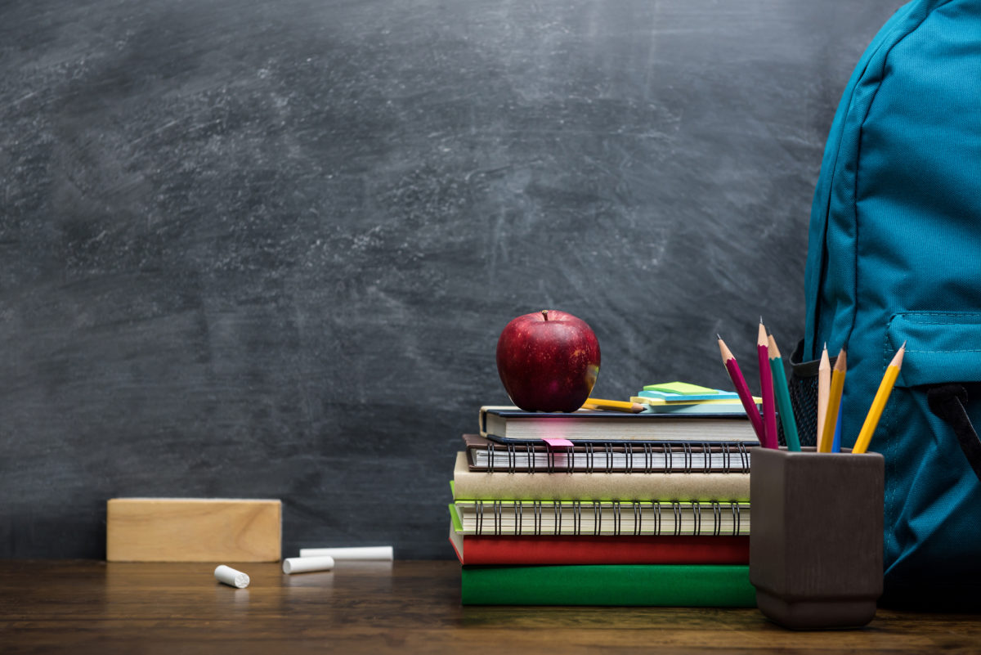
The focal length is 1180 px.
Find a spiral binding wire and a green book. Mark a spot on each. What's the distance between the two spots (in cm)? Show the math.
Spiral binding wire: at (613, 512), depth: about 82.6 cm
Green book: at (610, 585), depth: about 82.8 cm
Gap in the image plane: about 5.1 cm
Depth gap = 82.8 - 82.6 = 0.2 cm
Distance = sqrt(gap in the image plane^2 + depth gap^2) = sqrt(5.1^2 + 0.2^2) = 5.1 cm
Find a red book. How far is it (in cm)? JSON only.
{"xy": [597, 549], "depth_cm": 83.1}
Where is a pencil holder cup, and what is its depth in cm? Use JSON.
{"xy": [816, 537], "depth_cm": 75.1}
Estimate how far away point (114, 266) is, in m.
1.030
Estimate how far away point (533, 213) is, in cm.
105.0
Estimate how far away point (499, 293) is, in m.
1.042
